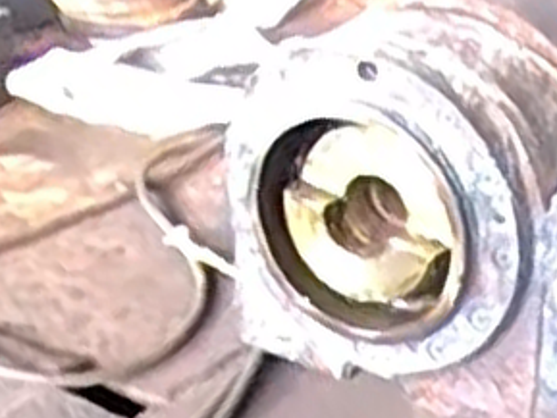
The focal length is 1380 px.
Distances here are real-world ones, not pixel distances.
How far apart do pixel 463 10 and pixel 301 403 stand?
2.522 feet

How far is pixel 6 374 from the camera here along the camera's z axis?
5.149ft

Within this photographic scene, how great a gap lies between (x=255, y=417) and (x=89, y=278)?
39.5 cm

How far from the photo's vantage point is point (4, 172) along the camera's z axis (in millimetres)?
2181

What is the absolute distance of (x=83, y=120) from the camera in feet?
7.306

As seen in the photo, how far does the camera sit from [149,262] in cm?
190.5

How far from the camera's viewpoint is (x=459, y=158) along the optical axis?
2.477 ft

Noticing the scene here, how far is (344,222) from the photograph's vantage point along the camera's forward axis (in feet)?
2.727

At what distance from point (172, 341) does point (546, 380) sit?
2.974 ft

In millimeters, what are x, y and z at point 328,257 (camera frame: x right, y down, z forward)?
(31, 29, 839)

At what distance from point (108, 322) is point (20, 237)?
0.263 m

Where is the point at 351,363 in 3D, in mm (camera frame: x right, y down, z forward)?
(47, 98, 879)

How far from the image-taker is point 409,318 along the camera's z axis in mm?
822

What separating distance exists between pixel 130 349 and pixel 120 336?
0.091ft

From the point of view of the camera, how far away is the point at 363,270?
82.4cm

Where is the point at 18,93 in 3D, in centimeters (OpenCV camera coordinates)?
(-40.1, -17.9, 219.8)

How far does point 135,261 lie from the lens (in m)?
1.880
